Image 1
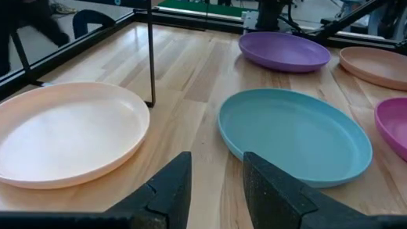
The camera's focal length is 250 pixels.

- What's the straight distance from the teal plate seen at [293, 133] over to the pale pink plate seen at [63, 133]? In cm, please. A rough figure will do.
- approximately 29 centimeters
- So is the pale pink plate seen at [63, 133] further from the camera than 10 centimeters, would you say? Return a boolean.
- true
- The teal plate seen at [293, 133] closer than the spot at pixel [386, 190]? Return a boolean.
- false
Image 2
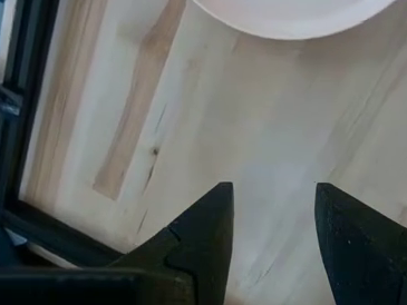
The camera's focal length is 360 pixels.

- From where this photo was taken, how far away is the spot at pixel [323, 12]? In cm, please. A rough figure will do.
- approximately 23 centimeters
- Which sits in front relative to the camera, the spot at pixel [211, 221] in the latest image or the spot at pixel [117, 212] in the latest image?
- the spot at pixel [211, 221] in the latest image
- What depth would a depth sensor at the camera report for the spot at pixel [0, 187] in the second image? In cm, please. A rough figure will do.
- approximately 36 centimeters
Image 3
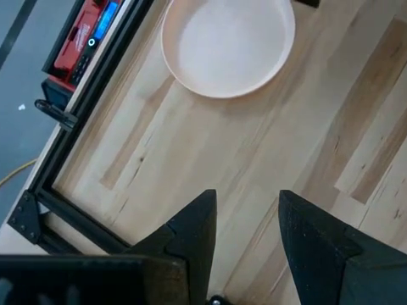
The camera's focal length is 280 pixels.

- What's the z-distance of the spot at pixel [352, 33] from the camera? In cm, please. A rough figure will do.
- approximately 35 centimeters
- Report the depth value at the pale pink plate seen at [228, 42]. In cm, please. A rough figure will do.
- approximately 39 centimeters
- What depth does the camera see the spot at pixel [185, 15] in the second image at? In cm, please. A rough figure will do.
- approximately 26 centimeters
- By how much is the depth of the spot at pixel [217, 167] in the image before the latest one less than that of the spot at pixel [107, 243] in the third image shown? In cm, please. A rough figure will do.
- 11 centimeters
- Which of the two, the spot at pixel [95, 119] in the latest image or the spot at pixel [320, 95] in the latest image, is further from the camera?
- the spot at pixel [95, 119] in the latest image
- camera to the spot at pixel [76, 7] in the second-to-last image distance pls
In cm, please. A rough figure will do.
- approximately 28 centimeters
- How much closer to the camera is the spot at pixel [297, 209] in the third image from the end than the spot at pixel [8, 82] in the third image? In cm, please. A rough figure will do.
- 154 centimeters
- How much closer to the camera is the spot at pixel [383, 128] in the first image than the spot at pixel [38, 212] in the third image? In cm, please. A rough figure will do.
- 11 centimeters
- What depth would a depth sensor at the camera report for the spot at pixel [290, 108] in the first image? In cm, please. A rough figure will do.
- approximately 39 centimeters
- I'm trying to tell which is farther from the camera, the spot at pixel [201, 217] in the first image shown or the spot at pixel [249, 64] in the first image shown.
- the spot at pixel [249, 64] in the first image shown
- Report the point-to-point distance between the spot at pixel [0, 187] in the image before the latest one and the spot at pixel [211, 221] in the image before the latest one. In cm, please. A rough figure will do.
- approximately 34 centimeters
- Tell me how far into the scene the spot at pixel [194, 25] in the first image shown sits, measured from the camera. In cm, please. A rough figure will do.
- approximately 71 centimeters
